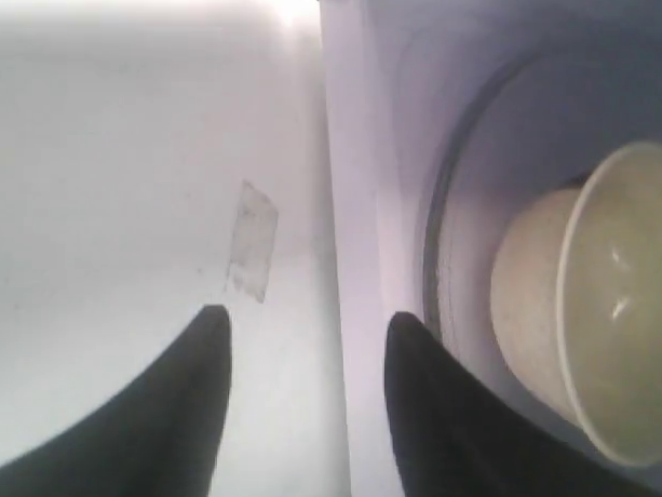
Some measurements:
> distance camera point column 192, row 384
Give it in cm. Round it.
About 9 cm
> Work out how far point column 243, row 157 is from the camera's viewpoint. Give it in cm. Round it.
About 23 cm
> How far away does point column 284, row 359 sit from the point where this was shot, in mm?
About 229 mm
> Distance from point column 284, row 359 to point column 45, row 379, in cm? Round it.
About 9 cm
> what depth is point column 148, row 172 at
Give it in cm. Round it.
About 21 cm
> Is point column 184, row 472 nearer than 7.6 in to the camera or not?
Yes
